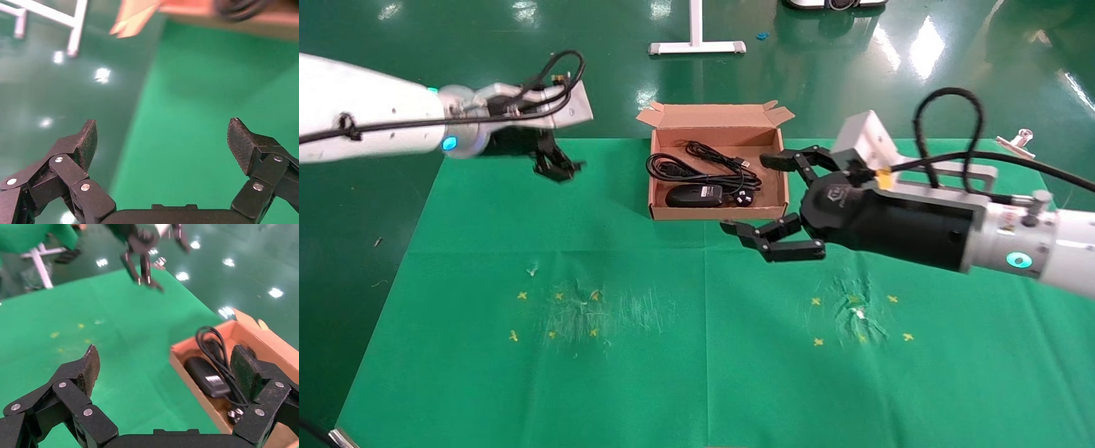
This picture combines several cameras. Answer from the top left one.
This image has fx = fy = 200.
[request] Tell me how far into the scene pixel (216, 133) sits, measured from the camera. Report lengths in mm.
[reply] 276 millimetres
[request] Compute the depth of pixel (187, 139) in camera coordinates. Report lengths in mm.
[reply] 302 millimetres
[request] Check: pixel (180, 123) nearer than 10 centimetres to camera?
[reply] Nope
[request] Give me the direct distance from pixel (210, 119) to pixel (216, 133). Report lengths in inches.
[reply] 0.8 inches
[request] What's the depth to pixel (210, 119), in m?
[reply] 0.281 metres
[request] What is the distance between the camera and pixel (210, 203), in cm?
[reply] 28.1 centimetres
